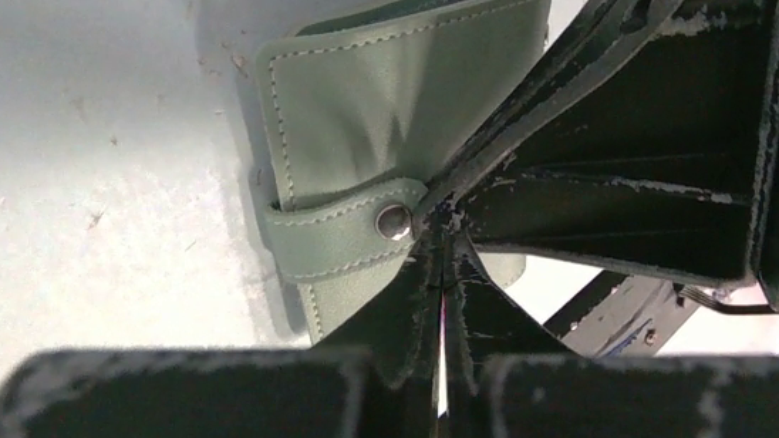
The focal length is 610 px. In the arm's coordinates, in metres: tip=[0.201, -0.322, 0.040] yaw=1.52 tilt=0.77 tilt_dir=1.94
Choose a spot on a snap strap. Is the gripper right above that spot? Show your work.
Snap strap: pixel (333, 229)
Spot straight below the gripper: (415, 222)
Gap right in the picture ≈ -0.020 m
Gap up in the picture ≈ 0.005 m
Picture right, in the arm's axes = (cos(yaw), sin(yaw)) = (cos(1.52), sin(1.52)) = (0.051, 0.999)
Picture up, in the arm's axes = (-sin(yaw), cos(yaw)) = (-0.999, 0.051)
Move = gap right · picture right + gap up · picture up = -0.020 · (0.051, 0.999) + 0.005 · (-0.999, 0.051) = (-0.006, -0.020) m
Goal = tip + move = (0.201, -0.322) + (-0.006, -0.020) = (0.195, -0.342) m
Distance to move = √((-0.006)² + (-0.020)²) = 0.021 m
Lined up (within 0.02 m)? 0.021 ≥ 0.02, so no
